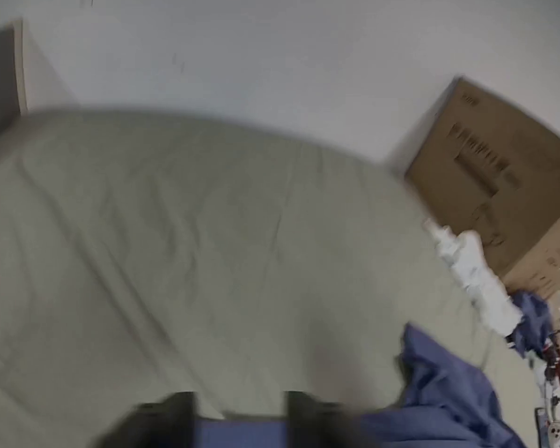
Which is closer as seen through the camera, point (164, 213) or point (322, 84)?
point (164, 213)

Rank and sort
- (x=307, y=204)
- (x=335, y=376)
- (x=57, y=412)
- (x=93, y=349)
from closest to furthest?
(x=57, y=412)
(x=93, y=349)
(x=335, y=376)
(x=307, y=204)

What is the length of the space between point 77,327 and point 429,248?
0.727 m

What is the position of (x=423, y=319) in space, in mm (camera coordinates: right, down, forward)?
(260, 153, 409)

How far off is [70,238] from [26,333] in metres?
0.149

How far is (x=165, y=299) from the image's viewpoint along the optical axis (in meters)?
0.274

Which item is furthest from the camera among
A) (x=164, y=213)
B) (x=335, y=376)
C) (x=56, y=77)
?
(x=56, y=77)

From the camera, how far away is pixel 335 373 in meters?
0.275

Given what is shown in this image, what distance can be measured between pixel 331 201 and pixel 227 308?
38.0 cm

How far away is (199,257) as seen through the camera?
341 mm

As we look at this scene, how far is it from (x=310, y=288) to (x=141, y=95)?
80.3cm

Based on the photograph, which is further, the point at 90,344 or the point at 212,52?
the point at 212,52

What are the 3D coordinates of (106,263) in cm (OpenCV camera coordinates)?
(-21.5, 4.1, 28.1)

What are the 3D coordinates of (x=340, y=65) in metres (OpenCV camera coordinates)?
(0.207, -0.520, 0.775)

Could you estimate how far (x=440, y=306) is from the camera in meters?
0.457

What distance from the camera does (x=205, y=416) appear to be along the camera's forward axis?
0.631ft

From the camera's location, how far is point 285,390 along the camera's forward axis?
0.240 metres

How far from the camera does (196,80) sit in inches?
29.52

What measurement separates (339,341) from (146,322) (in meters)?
0.237

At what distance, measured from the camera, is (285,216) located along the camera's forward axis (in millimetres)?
482

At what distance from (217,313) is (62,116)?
2.633 ft

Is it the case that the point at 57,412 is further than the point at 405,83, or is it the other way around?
the point at 405,83

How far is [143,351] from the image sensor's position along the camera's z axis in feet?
0.716
